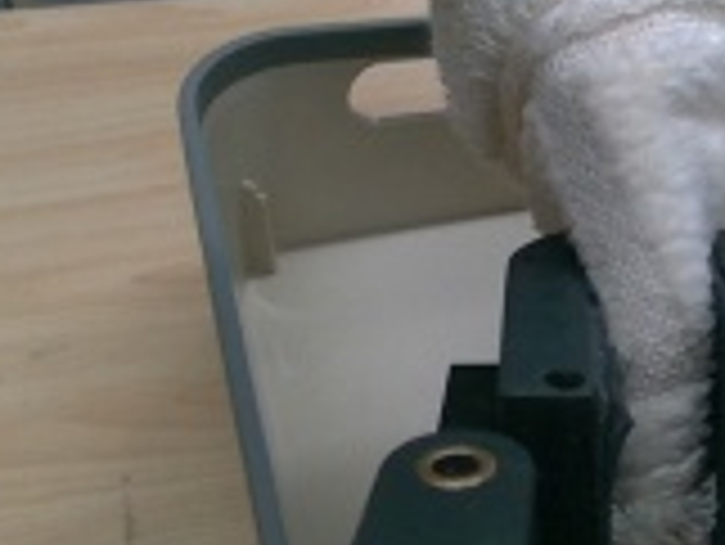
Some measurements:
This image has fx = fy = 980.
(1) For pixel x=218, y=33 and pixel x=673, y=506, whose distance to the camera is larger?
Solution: Pixel x=218, y=33
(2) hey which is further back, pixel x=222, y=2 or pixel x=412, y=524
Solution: Pixel x=222, y=2
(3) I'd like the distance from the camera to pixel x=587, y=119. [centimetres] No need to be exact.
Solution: 9 centimetres
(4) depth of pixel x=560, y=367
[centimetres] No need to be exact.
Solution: 8 centimetres
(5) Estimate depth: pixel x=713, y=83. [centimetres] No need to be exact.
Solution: 9 centimetres
